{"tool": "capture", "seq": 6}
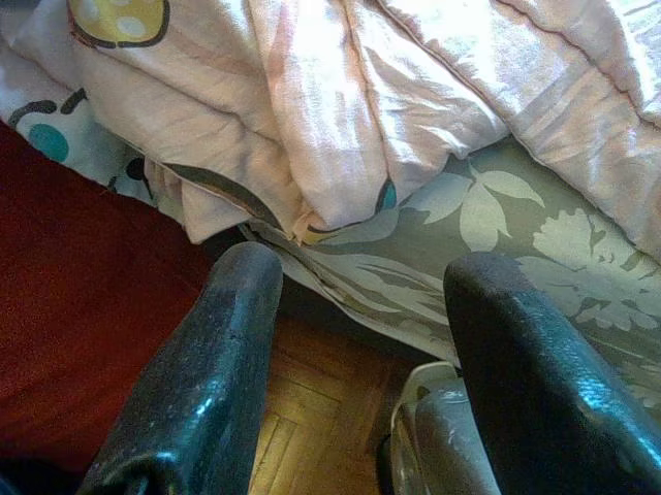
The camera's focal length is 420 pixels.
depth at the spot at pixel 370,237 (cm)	28.4
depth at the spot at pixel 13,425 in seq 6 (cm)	40.1
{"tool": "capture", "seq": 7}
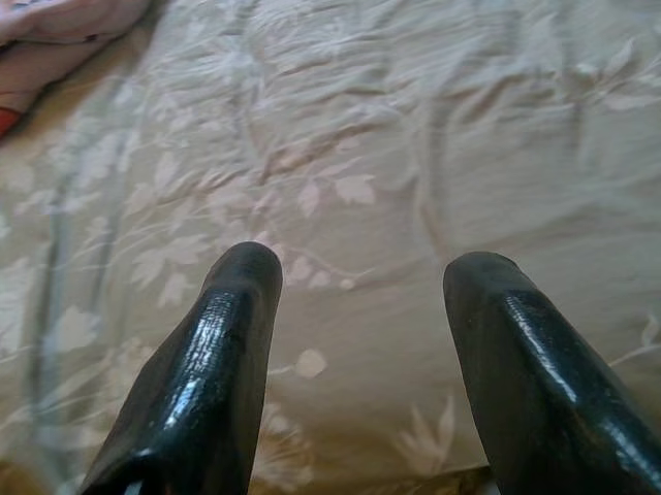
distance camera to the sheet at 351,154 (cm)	35.5
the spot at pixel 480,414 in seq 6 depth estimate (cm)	8.3
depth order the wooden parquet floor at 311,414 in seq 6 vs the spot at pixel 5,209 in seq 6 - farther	wooden parquet floor at 311,414 in seq 6
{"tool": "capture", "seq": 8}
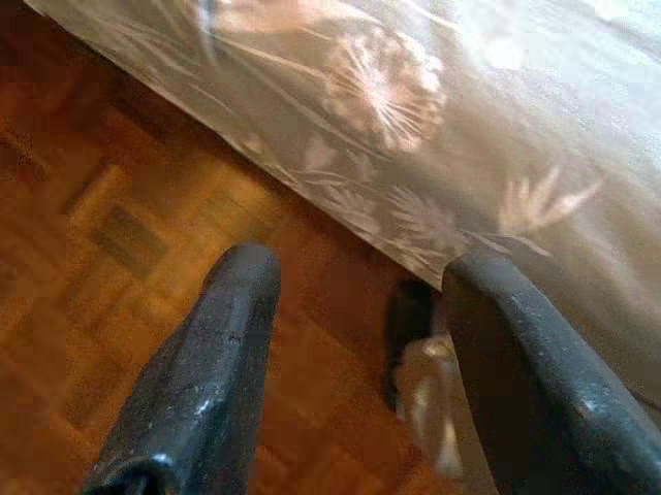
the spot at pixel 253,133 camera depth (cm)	35.5
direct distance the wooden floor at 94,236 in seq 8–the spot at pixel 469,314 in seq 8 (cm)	74.7
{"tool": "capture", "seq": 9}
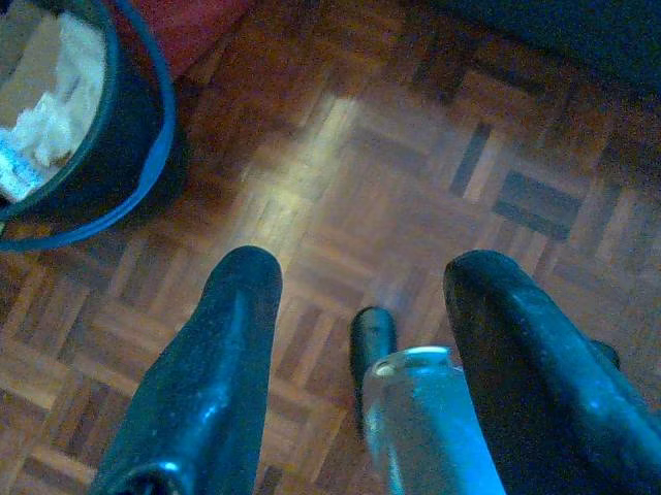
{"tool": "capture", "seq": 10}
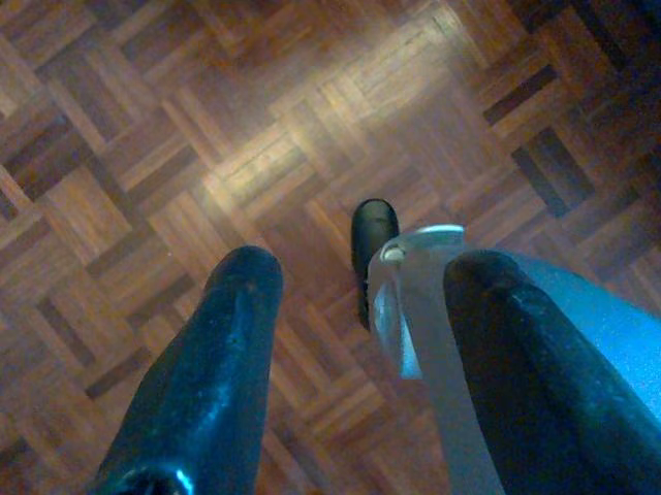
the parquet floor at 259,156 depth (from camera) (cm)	62.4
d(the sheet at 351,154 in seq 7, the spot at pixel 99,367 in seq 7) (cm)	26.4
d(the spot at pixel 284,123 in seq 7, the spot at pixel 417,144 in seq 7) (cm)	12.9
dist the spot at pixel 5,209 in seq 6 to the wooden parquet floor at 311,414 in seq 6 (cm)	42.6
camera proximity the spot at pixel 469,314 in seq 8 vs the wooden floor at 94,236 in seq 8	spot at pixel 469,314 in seq 8
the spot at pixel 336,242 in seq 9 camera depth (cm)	64.8
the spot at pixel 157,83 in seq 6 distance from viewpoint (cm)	23.0
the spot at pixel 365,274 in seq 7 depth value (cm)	30.2
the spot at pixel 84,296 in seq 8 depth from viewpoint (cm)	68.5
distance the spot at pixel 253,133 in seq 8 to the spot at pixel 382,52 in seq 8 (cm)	15.5
